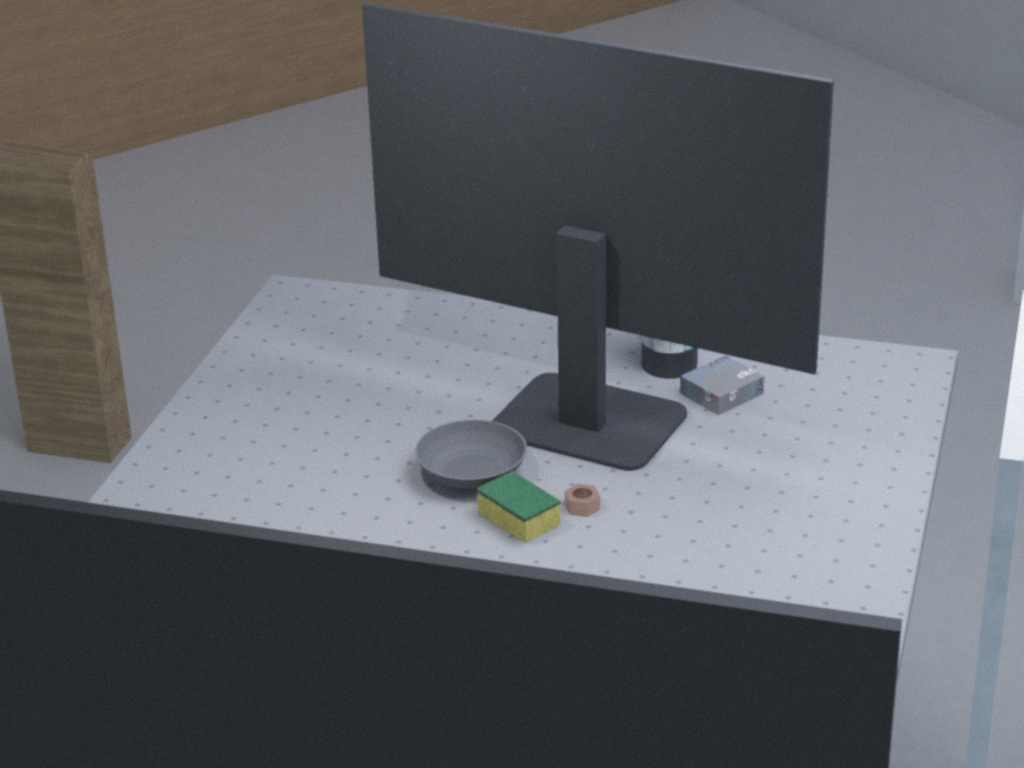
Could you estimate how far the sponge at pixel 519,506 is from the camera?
2.43 m.

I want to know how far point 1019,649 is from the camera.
3.64 m.

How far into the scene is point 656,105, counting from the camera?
2.39 m.

